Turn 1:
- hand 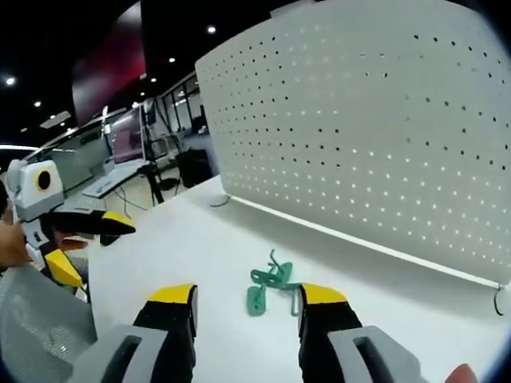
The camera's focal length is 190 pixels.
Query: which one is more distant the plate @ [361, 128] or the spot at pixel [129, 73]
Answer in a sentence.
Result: The spot at pixel [129, 73] is the farther one.
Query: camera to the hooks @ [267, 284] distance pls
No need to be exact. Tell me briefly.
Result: Approximately 9 inches.
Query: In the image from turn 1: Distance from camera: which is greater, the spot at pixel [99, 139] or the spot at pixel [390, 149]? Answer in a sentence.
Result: The spot at pixel [99, 139] is the more distant one.
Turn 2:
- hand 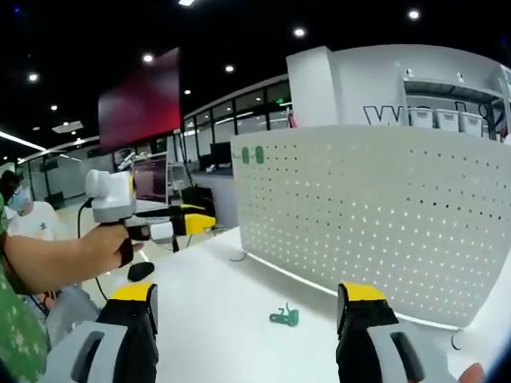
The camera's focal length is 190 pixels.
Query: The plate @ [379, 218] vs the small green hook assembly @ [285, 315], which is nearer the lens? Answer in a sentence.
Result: The plate is in front.
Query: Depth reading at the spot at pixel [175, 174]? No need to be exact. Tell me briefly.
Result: Estimated at 189 inches.
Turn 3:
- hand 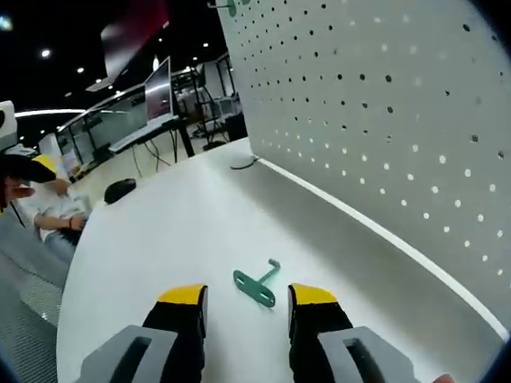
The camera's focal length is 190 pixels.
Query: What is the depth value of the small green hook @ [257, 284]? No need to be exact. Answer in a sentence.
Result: I'd estimate 5 inches.
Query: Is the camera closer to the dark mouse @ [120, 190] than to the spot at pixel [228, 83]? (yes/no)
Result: Yes.
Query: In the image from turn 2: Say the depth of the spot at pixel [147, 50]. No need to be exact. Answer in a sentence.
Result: It's about 80 inches away.
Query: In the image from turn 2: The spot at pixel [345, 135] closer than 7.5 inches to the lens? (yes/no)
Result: No.
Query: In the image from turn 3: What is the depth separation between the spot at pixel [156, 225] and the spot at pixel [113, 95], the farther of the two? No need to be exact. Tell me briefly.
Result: Looks like 156 inches.
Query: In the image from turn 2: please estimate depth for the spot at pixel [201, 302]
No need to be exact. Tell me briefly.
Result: About 15 inches from the camera.
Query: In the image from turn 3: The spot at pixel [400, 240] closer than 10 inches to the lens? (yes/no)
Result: Yes.
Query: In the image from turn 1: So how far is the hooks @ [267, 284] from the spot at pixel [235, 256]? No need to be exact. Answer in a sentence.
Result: My estimate is 3 inches.
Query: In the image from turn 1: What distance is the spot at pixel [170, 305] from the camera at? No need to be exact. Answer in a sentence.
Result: That's 3 inches.
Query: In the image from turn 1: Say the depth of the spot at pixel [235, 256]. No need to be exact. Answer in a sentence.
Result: The spot at pixel [235, 256] sits about 12 inches away.
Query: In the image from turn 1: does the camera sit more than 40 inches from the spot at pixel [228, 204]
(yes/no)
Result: No.
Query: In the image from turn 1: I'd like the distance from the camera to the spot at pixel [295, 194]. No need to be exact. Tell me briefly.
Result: About 13 inches.
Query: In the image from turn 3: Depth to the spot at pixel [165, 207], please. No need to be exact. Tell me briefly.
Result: Maybe 12 inches.
